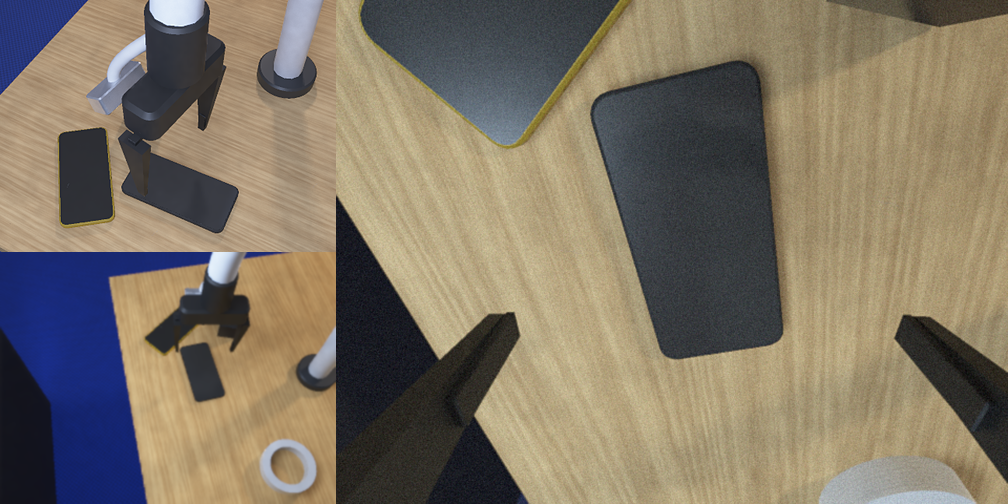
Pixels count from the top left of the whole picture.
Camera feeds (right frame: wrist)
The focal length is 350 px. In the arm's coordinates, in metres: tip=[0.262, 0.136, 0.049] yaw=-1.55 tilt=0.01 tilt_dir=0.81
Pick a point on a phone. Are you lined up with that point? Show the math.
Phone: at (696, 206)
Where the gripper would land: (695, 227)
Gap right in the image ≈ 0.000 m
Gap up in the image ≈ 0.011 m
Image right, in the arm's axes = (cos(yaw), sin(yaw)) = (cos(-1.55), sin(-1.55)) = (0.021, -1.000)
Image up, in the arm's axes = (-sin(yaw), cos(yaw)) = (1.000, 0.021)
Move = gap right × image right + gap up × image up = 0.000 × (0.021, -1.000) + 0.011 × (1.000, 0.021) = (0.011, 0.000) m
Goal = tip + move = (0.262, 0.136) + (0.011, 0.000) = (0.273, 0.136) m
Length of the move = √(0.011² + 0.000²) = 0.011 m
Lined up (within 0.02 m)? 0.011 < 0.02, so yes
